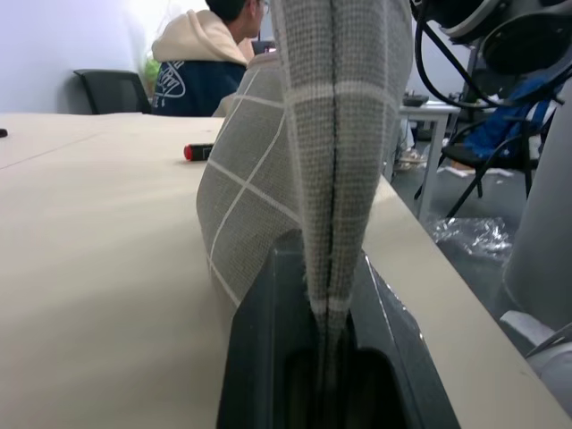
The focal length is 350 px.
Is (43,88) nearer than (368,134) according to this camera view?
No

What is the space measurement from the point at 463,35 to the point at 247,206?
0.269 metres

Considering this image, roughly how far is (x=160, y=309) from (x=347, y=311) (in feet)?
0.382

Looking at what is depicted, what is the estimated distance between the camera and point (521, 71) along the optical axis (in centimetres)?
28.9

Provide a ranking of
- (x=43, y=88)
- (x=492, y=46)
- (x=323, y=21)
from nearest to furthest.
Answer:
(x=323, y=21) < (x=492, y=46) < (x=43, y=88)

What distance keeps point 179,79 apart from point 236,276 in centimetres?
104.1

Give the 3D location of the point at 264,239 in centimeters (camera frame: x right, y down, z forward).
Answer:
(-0.7, 0.8, 11.6)

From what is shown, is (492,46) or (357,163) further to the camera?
(492,46)

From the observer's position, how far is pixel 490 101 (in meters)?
0.327

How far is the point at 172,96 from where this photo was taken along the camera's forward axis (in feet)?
3.460

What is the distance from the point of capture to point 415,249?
0.760 ft

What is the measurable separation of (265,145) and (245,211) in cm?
2.6

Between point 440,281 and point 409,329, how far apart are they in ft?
0.506

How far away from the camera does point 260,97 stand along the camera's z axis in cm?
14.5

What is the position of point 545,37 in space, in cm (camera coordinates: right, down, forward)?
(20.2, -13.9, 26.8)

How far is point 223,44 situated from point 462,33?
87.8 centimetres

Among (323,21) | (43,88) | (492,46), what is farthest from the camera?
(43,88)

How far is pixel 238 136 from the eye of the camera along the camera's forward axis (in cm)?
14.9

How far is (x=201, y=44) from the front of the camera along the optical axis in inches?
39.24

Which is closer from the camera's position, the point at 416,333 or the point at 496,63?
the point at 416,333

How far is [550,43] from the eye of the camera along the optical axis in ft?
0.883

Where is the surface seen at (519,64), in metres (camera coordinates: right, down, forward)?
(0.193, -0.125, 0.285)

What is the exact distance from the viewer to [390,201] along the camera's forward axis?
0.307 meters
